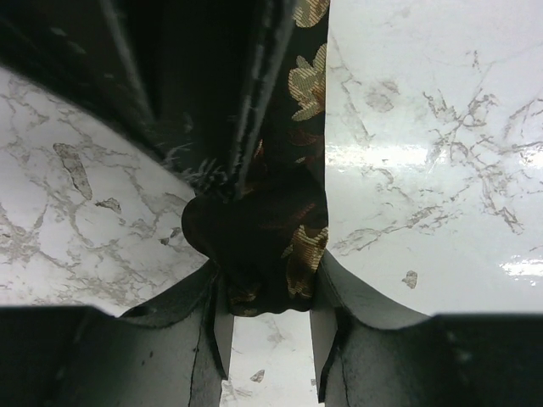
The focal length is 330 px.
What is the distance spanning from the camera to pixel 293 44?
116mm

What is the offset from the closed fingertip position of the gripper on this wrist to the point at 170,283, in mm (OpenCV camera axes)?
(-52, 21, 20)

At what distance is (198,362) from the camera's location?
0.072m

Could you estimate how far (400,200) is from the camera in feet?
0.503

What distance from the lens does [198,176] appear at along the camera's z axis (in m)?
0.089

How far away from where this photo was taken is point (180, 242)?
0.525 ft

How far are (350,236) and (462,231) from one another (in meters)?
0.055

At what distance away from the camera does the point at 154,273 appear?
0.166 metres

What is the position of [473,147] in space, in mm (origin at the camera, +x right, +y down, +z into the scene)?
(86, -25, 144)

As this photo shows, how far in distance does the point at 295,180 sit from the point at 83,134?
0.092 metres

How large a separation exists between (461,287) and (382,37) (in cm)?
13.0

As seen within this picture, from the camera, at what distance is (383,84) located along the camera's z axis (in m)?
0.134

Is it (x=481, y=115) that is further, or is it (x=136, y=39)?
(x=481, y=115)

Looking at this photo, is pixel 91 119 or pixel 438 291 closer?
pixel 91 119

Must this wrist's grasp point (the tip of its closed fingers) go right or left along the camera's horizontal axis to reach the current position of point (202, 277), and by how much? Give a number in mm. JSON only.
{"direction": "left", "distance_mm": 20}

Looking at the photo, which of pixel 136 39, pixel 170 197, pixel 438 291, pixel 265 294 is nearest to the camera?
pixel 136 39

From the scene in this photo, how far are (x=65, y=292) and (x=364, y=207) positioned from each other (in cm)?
15.7

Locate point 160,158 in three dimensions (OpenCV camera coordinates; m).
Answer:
(-0.029, -0.012, 0.084)

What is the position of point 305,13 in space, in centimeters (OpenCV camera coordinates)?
(1.0, -6.6, 11.4)

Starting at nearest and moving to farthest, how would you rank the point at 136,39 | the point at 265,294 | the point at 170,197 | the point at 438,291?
1. the point at 136,39
2. the point at 265,294
3. the point at 170,197
4. the point at 438,291

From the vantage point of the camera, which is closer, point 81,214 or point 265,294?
point 265,294

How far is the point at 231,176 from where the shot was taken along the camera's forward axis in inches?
3.52

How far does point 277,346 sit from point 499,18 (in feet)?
0.600

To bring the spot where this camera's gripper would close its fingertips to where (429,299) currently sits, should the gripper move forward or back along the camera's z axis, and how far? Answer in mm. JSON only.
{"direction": "forward", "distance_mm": 27}

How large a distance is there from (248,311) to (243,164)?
0.222 feet

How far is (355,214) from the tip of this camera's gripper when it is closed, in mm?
42

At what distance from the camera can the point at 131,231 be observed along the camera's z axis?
0.157 m
